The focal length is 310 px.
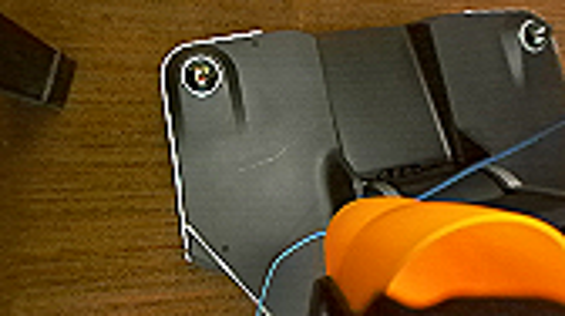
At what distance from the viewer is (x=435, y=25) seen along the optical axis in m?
0.493

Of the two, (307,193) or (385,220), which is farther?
(307,193)

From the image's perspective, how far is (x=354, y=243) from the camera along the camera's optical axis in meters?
0.131

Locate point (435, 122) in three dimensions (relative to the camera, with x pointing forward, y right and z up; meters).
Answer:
(0.481, 0.241, 0.056)

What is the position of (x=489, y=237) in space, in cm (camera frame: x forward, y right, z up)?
(12.8, 8.7, -3.3)

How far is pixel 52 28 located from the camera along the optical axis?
600 mm

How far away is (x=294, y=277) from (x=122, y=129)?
0.462 metres

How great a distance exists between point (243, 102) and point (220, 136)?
0.058 metres

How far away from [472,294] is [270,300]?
11.48 inches

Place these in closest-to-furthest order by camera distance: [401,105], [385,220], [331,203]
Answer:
[385,220] < [331,203] < [401,105]

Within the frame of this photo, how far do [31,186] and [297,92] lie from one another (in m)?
0.610

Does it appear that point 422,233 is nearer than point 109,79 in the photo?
Yes

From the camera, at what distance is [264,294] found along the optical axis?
1.289 ft

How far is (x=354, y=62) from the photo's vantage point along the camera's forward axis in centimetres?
49.8

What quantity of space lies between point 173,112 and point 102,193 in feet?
1.177

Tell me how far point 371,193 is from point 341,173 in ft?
0.173

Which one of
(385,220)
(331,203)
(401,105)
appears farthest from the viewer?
(401,105)

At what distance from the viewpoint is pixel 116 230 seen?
2.131ft

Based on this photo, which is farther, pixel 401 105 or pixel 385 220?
pixel 401 105

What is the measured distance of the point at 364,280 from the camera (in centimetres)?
11.4

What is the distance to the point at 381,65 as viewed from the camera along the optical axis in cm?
50.2

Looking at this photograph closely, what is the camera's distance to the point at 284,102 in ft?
1.414

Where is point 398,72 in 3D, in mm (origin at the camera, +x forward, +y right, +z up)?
(501, 191, 141)
